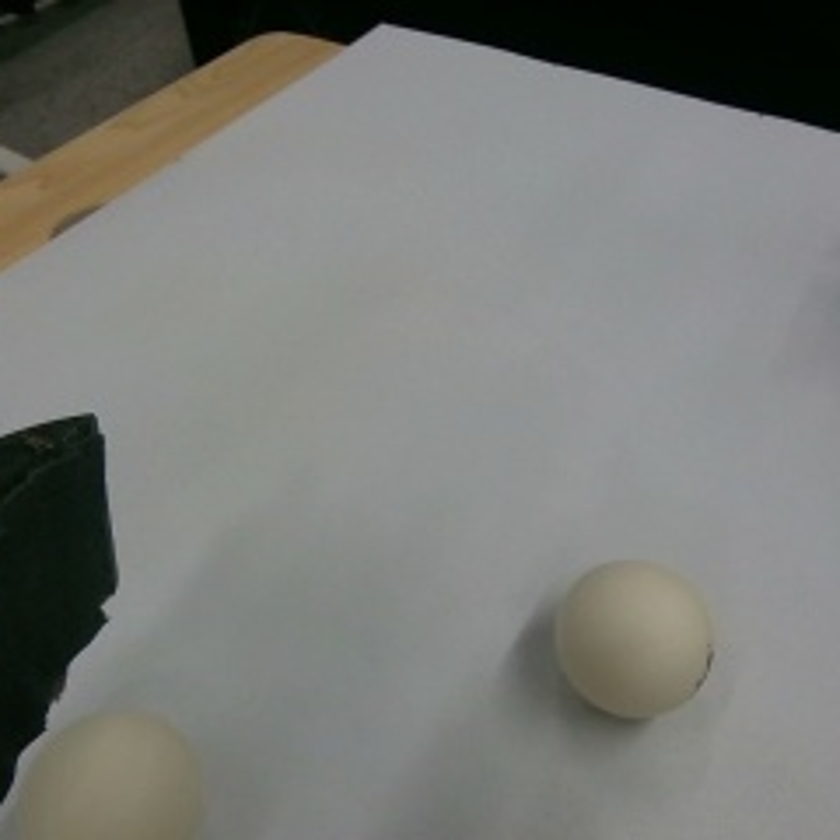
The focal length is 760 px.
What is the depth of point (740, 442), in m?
0.267
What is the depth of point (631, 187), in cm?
37.4
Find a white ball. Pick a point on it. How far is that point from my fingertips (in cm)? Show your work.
Where the fingertips would meet: pixel (482, 464), depth ~ 11.2 cm
White ball: pixel (631, 617), depth ~ 18.3 cm
Forward = object depth - fingertip depth = 18.3 - 11.2 = 7.1 cm
Right of the fingertips ~ 4.3 cm
Down from the fingertips ~ 4.1 cm
Distance = sqrt(forward**2 + right**2 + down**2) = sqrt(7.1**2 + 4.3**2 + 4.1**2) = 9.3 cm
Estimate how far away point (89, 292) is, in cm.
32.2
